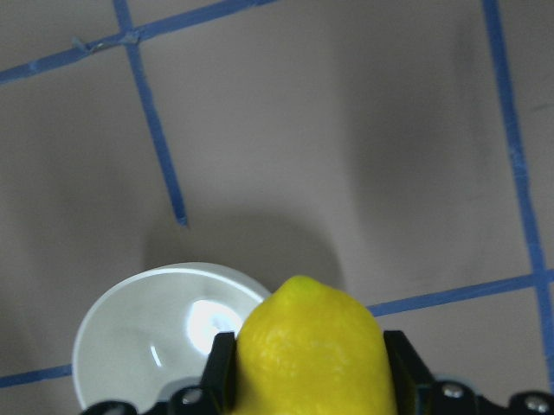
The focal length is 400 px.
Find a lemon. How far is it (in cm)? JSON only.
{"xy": [312, 358], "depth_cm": 13.9}
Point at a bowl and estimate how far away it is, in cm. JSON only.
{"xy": [144, 337], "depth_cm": 30.5}
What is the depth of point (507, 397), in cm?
30.7
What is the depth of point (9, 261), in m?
0.326
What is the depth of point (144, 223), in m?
0.309
